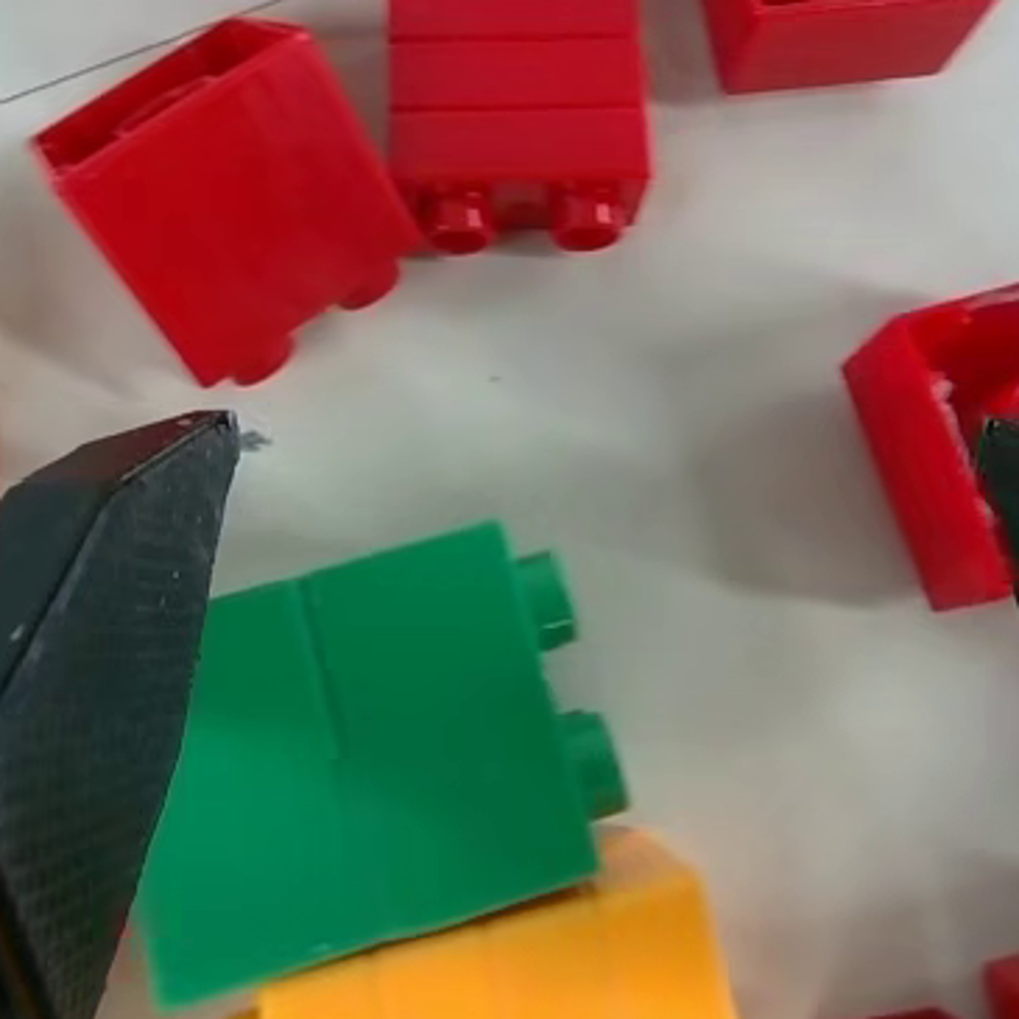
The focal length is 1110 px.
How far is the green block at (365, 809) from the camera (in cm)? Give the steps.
Physical size ≈ 3.4 cm
Edge pixels: (299, 576), (401, 936)
Size in the image = √((401 − 299)² + (936 − 576)²) = 374 px
Depth = focal length × physical size / size in the image = 1110 × 3.4 / 374 = 10.1 cm
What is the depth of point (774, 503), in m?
0.14
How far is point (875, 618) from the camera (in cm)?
13.1
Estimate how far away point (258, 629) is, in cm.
10.6
